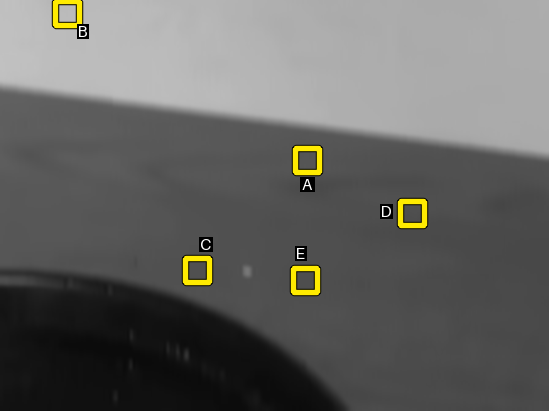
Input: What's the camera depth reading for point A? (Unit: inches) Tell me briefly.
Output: Somewhere near 23.0 inches.
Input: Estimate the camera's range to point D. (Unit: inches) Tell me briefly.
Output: I'd say 20.2 inches.
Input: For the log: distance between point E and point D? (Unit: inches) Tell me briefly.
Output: That's roughly 4.2 inches.
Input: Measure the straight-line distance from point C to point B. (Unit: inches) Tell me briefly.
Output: roughly 11.4 inches
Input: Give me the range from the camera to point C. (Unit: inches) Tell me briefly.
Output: Its depth is about 18.0 inches.
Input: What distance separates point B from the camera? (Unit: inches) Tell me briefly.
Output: 25.6 inches or so.
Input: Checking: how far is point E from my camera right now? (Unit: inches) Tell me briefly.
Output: About 17.5 inches from the camera.
